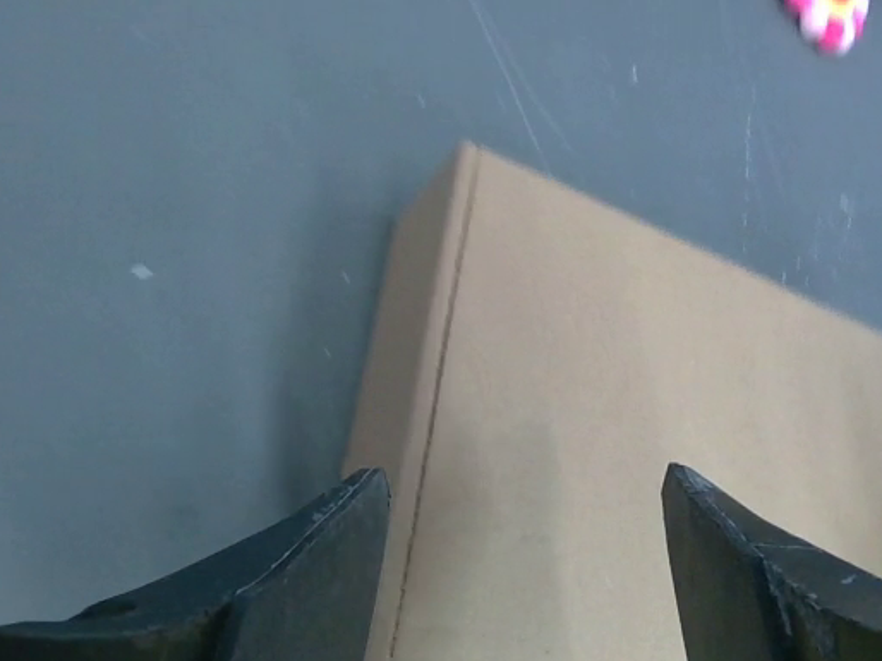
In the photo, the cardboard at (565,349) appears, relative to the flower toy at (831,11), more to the left.
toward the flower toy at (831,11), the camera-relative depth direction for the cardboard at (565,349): farther
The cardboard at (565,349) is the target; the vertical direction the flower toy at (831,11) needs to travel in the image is down.
